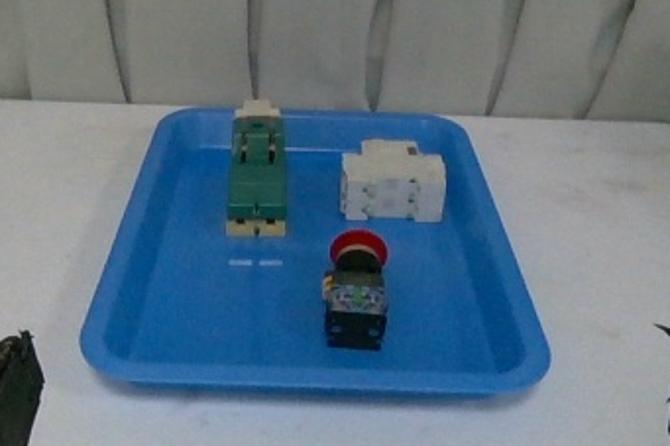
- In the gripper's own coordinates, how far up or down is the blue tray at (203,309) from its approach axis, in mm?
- 254 mm down
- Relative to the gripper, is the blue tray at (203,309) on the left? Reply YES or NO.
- YES
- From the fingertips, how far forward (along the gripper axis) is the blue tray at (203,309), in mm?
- About 315 mm
